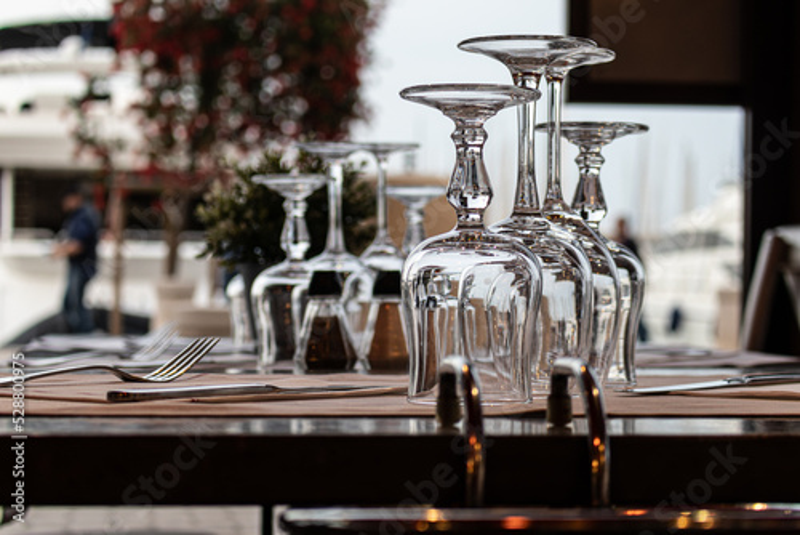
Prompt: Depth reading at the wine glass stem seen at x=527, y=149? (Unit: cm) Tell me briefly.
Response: It's 95.5 cm away.

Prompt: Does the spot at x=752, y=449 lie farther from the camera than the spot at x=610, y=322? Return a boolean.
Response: false

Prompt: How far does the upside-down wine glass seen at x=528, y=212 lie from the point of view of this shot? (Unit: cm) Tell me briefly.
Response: Roughly 96.4 cm from the viewpoint.

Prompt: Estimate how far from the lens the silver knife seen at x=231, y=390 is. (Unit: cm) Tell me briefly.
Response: Somewhere near 91.6 cm.

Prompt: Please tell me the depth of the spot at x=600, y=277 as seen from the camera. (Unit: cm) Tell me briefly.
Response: That's 98.1 cm.

